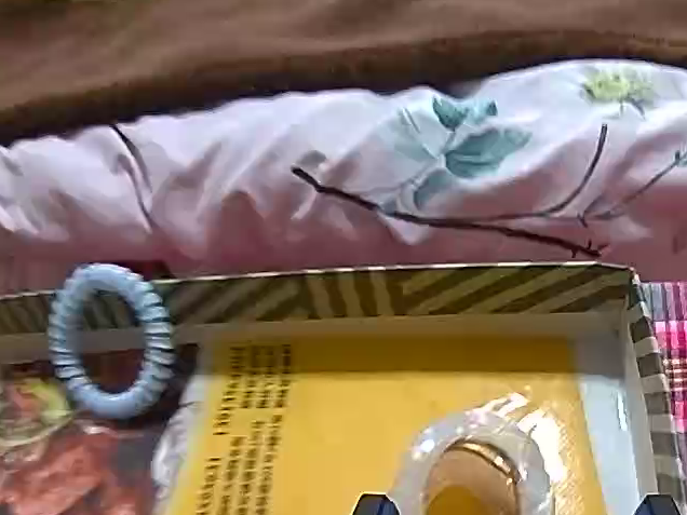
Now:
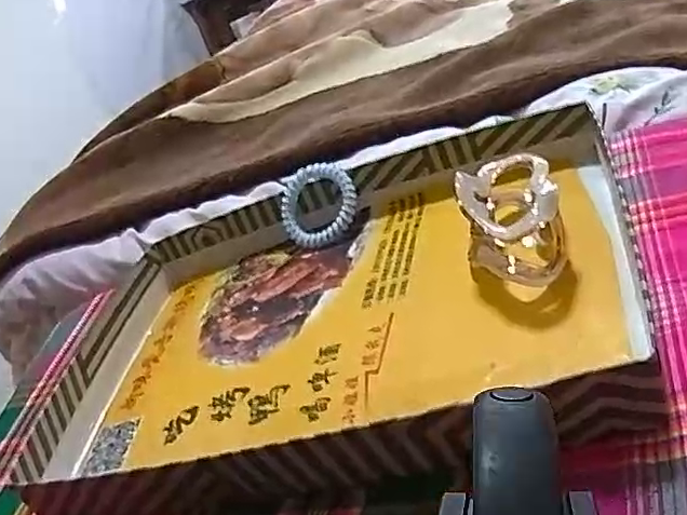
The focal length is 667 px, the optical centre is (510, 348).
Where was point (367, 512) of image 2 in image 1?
out of view
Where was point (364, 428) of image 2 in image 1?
out of view
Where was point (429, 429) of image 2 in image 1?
out of view
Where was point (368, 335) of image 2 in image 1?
out of view
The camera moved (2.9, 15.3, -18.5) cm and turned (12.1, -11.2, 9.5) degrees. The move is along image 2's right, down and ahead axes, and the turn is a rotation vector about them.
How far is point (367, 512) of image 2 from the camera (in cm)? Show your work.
In image 1: out of view, so can't triangulate
Depth by eye ≈ 24.0 cm
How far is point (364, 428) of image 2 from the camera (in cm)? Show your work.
In image 1: out of view, so can't triangulate
Depth by eye ≈ 22.2 cm
